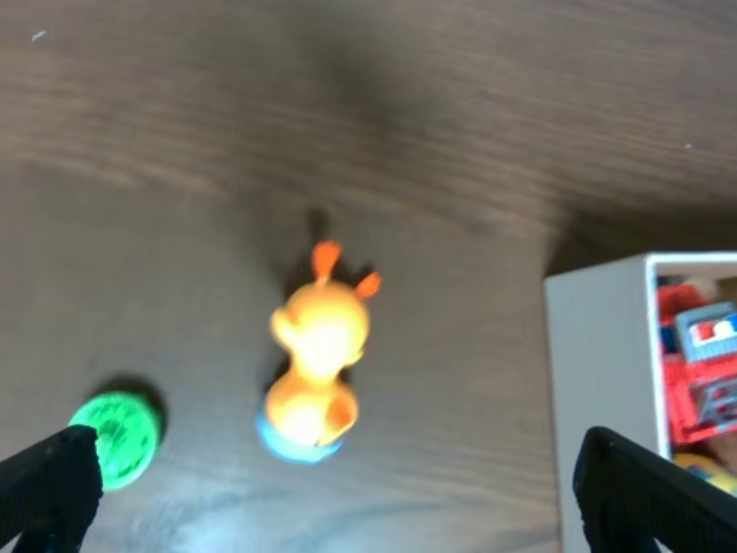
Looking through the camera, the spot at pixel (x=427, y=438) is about 331 mm away.
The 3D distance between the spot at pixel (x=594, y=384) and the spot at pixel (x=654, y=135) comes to 209 mm.
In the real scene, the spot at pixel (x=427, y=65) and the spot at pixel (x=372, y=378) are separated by 226 mm, point to point.
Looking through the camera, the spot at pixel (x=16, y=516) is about 68 mm away.
